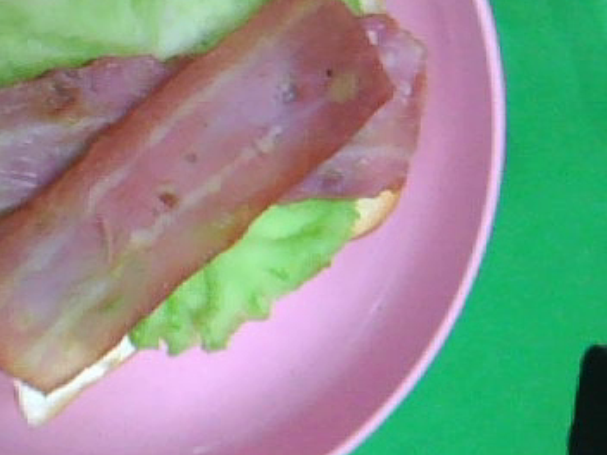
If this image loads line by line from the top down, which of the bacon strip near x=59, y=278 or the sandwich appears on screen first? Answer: The sandwich
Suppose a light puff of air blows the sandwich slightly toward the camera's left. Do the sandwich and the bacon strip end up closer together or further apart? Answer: Closer together
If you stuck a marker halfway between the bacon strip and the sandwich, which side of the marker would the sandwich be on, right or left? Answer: Right
